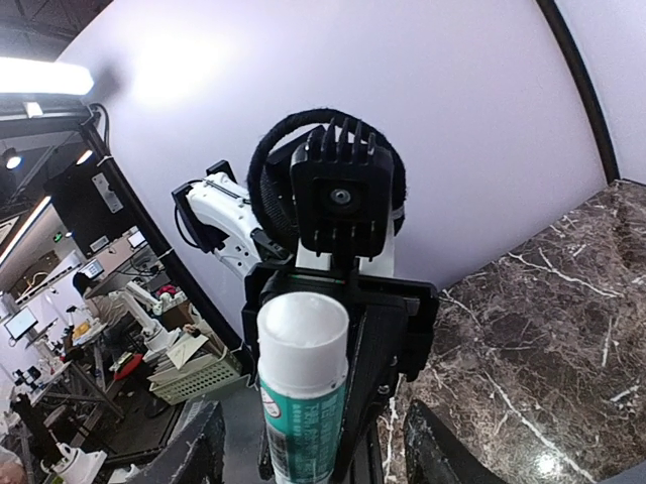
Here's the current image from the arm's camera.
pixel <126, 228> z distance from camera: 32 inches
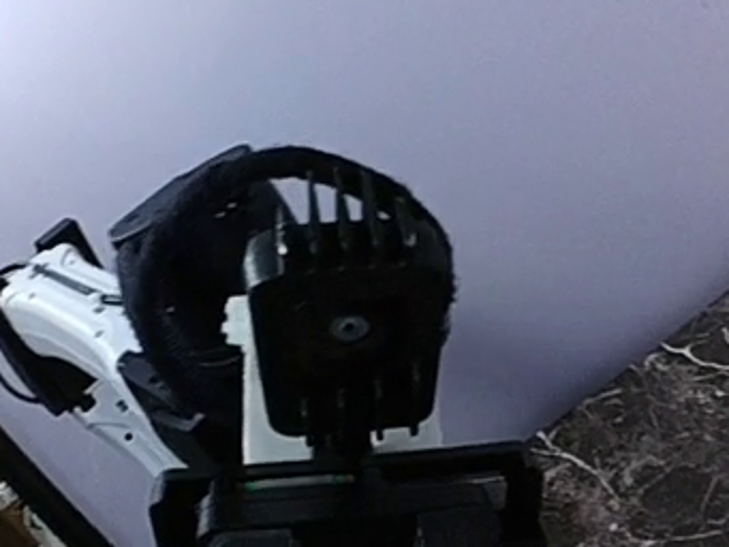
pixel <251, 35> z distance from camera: 26 inches
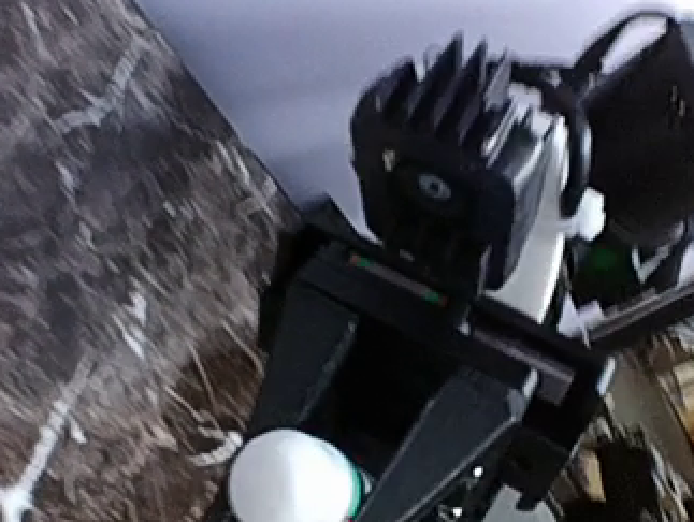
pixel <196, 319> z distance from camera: 19 inches
